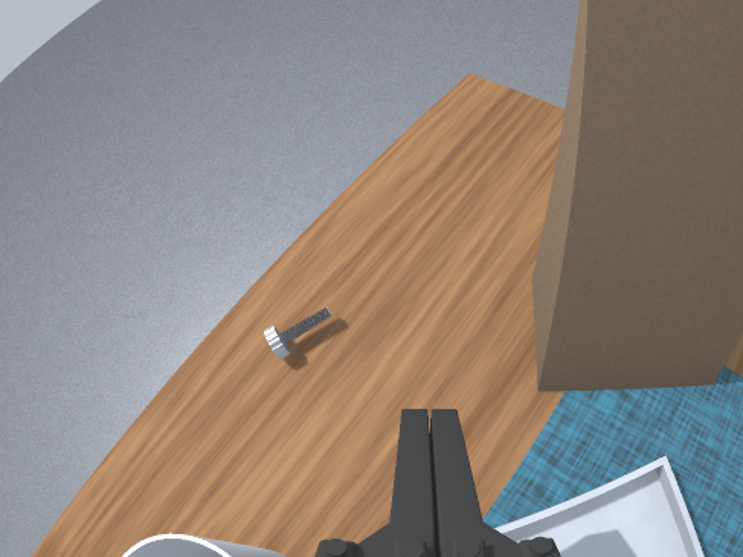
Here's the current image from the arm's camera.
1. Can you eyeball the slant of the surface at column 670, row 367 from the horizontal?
72°
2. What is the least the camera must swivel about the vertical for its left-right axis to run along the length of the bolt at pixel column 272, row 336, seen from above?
30°
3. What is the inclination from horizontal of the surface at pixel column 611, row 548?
0°
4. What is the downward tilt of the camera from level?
57°
